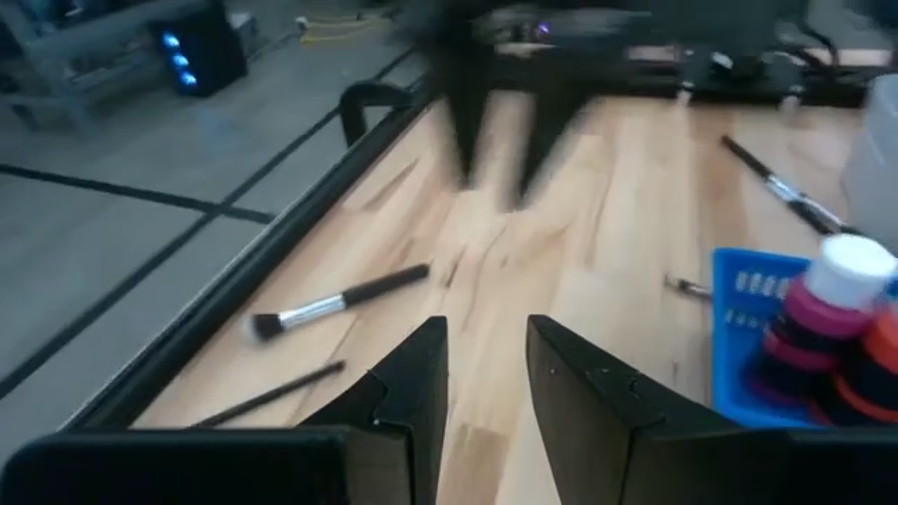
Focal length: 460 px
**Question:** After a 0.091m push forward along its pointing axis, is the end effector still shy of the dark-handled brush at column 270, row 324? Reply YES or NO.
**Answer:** YES

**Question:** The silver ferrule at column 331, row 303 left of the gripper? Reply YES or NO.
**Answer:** YES

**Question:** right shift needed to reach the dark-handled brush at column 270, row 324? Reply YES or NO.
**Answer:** NO

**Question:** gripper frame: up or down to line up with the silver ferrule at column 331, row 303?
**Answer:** down

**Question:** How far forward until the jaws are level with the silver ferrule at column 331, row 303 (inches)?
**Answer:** 8.2in

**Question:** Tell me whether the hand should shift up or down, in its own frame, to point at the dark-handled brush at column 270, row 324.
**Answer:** down

